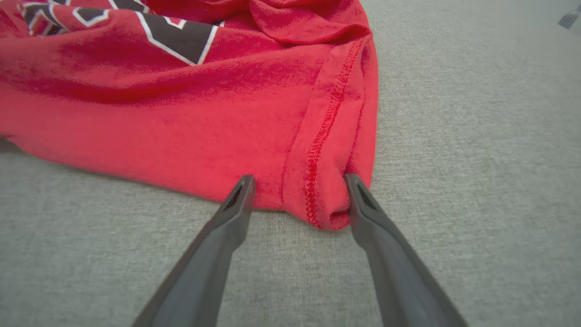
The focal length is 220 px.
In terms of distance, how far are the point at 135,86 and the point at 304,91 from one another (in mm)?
105

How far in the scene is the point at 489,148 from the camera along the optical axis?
0.126 metres

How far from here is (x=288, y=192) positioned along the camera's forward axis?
0.106m

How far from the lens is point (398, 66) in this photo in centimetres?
17.2

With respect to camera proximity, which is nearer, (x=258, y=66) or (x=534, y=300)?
(x=534, y=300)

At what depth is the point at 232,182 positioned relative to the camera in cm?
11.3

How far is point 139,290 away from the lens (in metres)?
0.092

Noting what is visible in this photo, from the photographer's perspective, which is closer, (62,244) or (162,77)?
(62,244)

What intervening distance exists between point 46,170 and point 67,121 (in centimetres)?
3.2

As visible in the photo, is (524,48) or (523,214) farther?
(524,48)

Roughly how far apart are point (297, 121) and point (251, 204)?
0.057 m

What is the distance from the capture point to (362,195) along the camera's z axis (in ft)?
0.303

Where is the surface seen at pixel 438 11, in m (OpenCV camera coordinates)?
(0.166, -0.172, 0.245)

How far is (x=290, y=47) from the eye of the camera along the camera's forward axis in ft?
0.534

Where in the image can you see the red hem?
[323,135]

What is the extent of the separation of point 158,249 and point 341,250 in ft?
0.271

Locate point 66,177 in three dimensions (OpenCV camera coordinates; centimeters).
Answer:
(-13.0, 0.8, 12.4)

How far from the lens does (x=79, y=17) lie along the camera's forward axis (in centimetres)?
12.6
